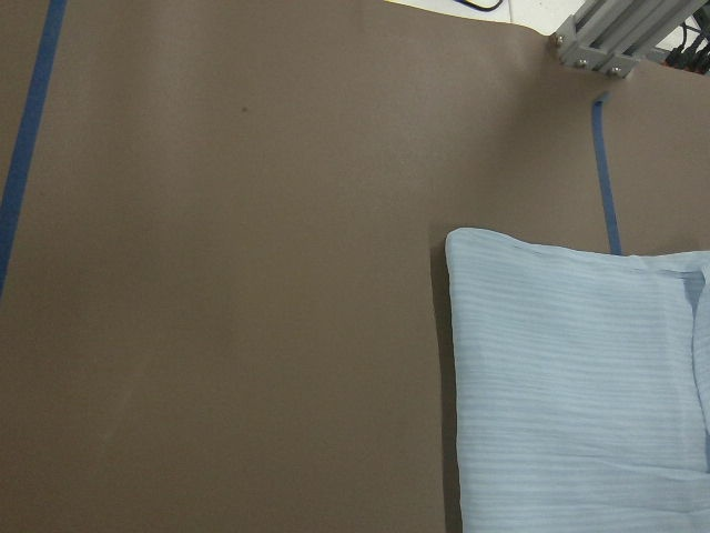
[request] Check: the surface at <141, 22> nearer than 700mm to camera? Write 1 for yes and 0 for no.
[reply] 1
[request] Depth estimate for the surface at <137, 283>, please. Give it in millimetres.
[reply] 285
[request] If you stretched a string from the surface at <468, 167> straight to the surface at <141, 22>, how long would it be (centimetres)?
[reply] 24.0
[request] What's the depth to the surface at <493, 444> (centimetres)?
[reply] 31.0
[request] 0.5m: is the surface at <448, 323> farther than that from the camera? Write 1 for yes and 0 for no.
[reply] 0
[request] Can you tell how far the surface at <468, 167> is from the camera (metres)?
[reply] 0.371
